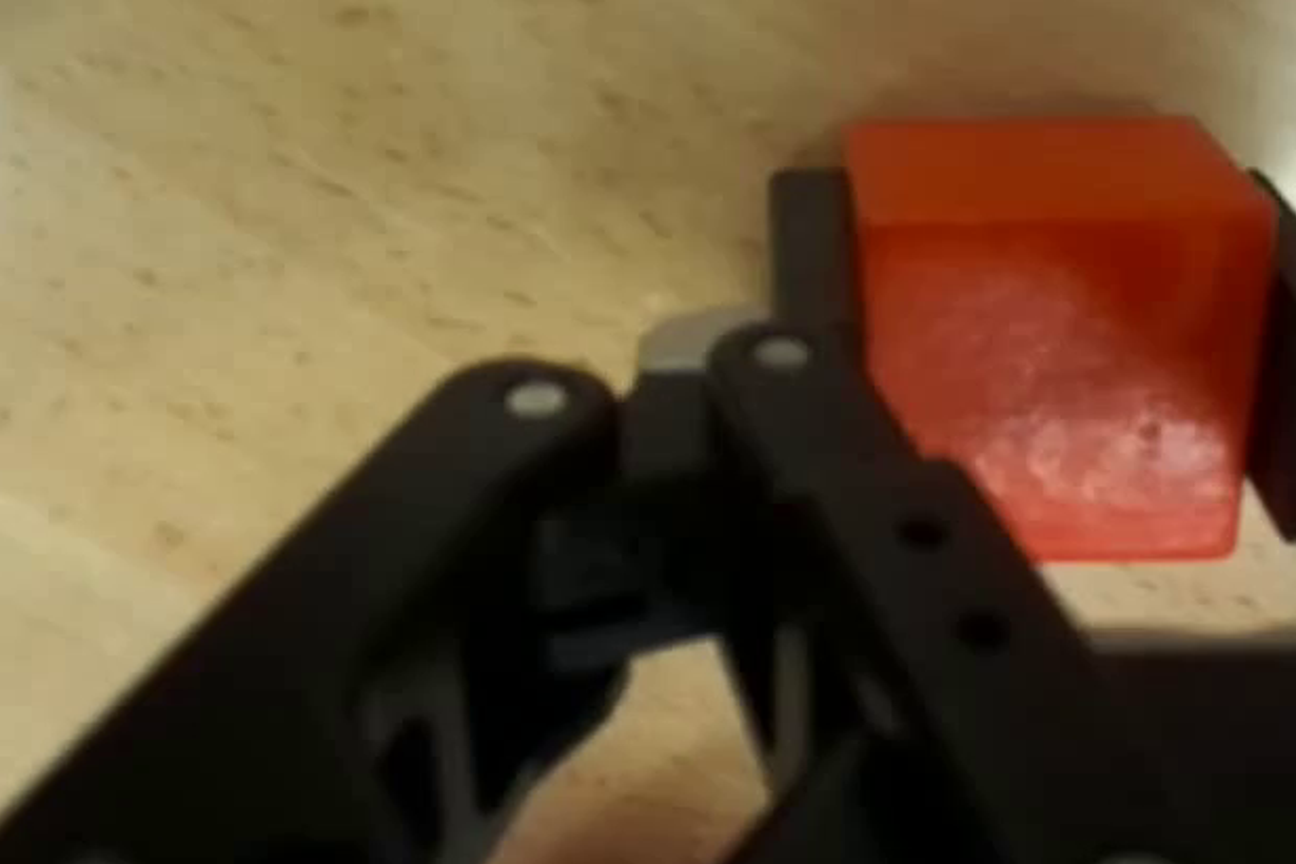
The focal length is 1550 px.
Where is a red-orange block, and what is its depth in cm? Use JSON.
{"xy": [1058, 234], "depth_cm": 13.7}
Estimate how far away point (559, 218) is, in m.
0.163
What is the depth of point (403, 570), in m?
0.097
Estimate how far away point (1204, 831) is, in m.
0.070
